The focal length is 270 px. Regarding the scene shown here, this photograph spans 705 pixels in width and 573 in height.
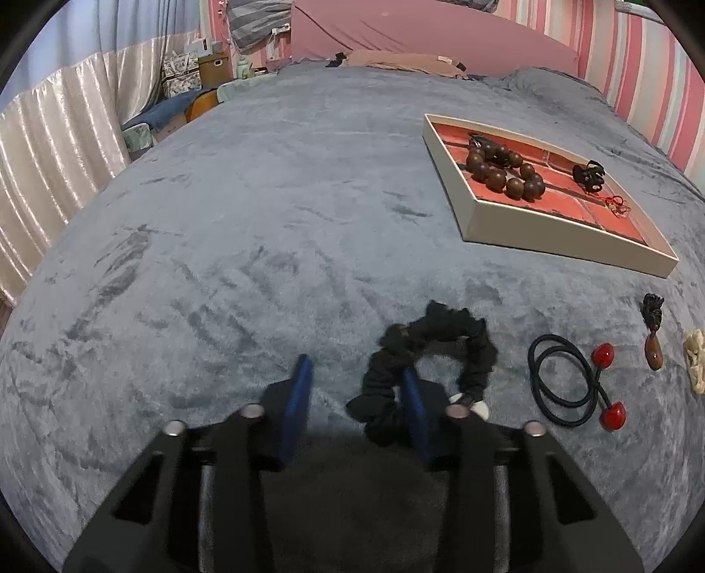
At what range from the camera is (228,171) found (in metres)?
0.26

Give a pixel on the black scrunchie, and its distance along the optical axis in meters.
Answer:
(432,353), 0.130 meters

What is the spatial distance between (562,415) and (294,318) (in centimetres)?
15.8

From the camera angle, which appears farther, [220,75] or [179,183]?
[220,75]

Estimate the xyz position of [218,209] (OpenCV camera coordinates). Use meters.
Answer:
(-0.116, -0.069, 0.207)

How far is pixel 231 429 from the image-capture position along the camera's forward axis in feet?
0.21

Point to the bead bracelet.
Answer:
[507,176]

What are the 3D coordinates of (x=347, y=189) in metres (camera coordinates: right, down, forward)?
(-0.005, -0.086, 0.224)

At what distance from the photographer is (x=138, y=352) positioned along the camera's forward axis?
0.12 m

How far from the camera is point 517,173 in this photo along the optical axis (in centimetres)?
27.0

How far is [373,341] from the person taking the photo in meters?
0.13

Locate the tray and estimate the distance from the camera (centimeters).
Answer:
[573, 247], 16.7 centimeters

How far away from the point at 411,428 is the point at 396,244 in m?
0.12

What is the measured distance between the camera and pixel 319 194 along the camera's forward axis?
0.22 meters

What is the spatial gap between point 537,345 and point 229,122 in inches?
21.76

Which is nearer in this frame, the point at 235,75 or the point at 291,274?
the point at 291,274

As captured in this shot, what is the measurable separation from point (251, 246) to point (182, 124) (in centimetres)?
179.4

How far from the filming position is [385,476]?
3.68 inches

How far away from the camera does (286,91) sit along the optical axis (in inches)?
22.62
